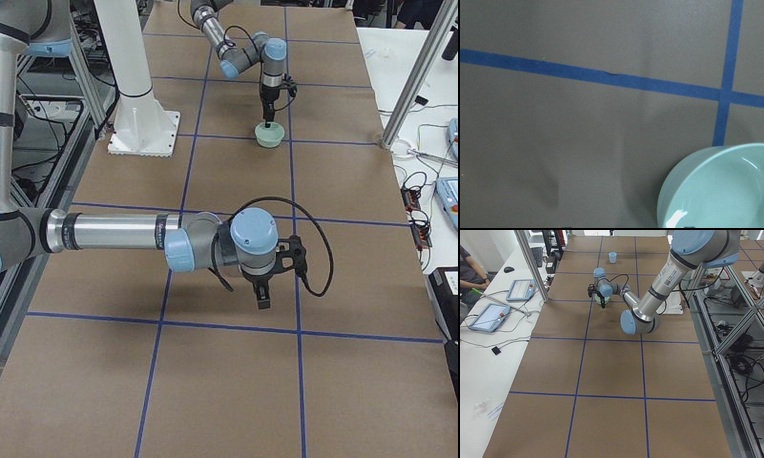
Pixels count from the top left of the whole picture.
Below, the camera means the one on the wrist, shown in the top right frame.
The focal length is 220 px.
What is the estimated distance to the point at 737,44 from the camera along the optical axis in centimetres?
17.8

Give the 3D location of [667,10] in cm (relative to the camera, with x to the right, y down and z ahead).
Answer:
(4.3, -8.1, 17.1)

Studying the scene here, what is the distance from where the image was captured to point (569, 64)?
0.166m

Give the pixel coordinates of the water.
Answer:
[675, 219]

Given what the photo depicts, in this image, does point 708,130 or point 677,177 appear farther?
point 708,130

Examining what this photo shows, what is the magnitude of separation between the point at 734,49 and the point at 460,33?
20.8 cm

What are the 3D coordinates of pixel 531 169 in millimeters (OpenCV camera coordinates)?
(-61, 41, 167)

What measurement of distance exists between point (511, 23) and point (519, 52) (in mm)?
21

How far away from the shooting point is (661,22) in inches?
6.72

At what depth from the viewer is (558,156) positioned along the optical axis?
169 mm

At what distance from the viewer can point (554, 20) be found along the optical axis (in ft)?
0.533

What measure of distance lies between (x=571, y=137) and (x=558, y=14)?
92 mm

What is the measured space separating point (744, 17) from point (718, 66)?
45 mm

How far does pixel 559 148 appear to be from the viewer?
0.168 m

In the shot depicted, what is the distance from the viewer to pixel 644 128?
0.573 ft

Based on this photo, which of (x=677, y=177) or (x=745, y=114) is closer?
(x=677, y=177)

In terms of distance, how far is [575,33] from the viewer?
16.5 centimetres

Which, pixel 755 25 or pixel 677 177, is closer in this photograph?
pixel 677 177
